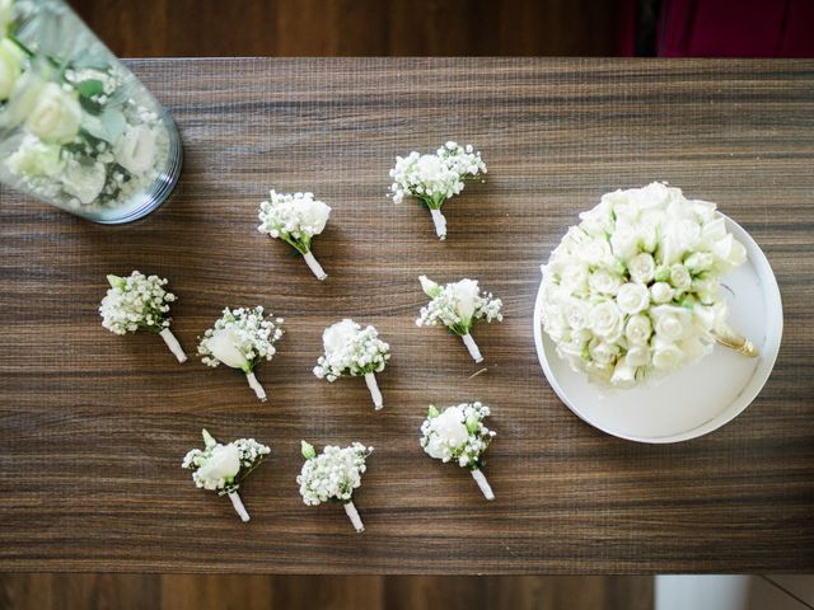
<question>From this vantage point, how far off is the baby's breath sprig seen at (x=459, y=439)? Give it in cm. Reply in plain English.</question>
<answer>The range from the camera to the baby's breath sprig seen at (x=459, y=439) is 124.1 centimetres.</answer>
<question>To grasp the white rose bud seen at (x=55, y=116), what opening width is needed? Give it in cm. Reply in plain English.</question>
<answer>Side to side, the width of the white rose bud seen at (x=55, y=116) is about 5.1 centimetres.</answer>
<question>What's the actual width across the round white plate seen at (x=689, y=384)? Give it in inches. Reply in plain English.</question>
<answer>The real width of the round white plate seen at (x=689, y=384) is roughly 9.3 inches.</answer>
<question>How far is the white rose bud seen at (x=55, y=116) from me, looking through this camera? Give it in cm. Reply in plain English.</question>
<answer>From the viewpoint of this photo, the white rose bud seen at (x=55, y=116) is 107.4 centimetres away.</answer>
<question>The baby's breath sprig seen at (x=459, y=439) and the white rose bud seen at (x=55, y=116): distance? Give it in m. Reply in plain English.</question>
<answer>Straight-line distance, the baby's breath sprig seen at (x=459, y=439) to the white rose bud seen at (x=55, y=116): 0.513 metres.</answer>
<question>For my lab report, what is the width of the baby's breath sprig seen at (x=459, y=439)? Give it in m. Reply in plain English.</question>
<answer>To grasp the baby's breath sprig seen at (x=459, y=439), the gripper must open about 0.075 metres.</answer>
